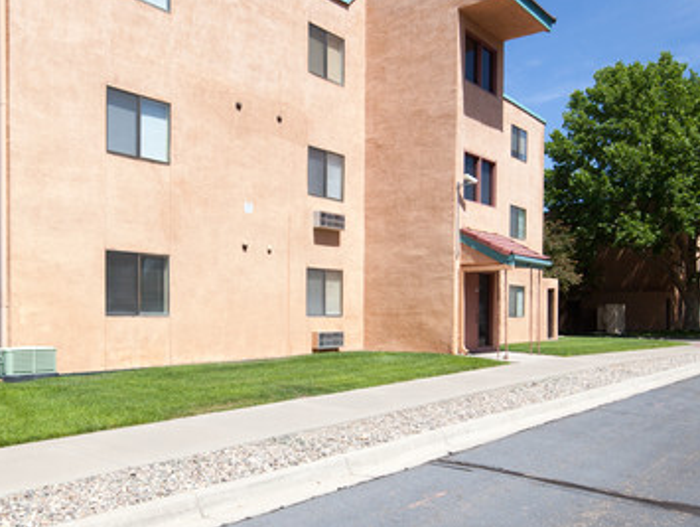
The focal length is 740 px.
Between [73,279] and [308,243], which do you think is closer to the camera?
[73,279]

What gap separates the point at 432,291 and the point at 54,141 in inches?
447

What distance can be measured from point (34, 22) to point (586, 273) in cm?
3641

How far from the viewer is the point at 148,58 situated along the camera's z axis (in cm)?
1485

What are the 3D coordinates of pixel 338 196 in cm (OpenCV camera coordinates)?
(-36, -192, 2096)

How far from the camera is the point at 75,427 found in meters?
8.45

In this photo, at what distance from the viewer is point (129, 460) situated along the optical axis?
7043mm

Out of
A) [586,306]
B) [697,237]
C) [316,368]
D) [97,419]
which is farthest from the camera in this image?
[586,306]

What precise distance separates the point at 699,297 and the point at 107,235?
113ft

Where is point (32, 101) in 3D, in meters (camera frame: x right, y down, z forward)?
(-5.76, -2.92, 12.60)

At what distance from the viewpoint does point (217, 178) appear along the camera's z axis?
54.8ft

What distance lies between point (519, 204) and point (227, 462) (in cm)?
2293

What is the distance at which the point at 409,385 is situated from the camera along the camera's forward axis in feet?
43.8

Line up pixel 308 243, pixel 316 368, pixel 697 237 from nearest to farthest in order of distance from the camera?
pixel 316 368 < pixel 308 243 < pixel 697 237

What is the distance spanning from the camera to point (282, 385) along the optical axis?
12.5 metres

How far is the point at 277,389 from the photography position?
1197 cm

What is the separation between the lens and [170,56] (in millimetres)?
15395

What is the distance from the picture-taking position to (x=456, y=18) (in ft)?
67.0

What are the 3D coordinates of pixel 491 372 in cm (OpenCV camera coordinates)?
(292, 223, 1640)

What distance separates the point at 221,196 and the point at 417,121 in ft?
22.5

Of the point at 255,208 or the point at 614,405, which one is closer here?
the point at 614,405

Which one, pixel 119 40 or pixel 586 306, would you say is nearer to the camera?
pixel 119 40

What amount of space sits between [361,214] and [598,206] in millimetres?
19996
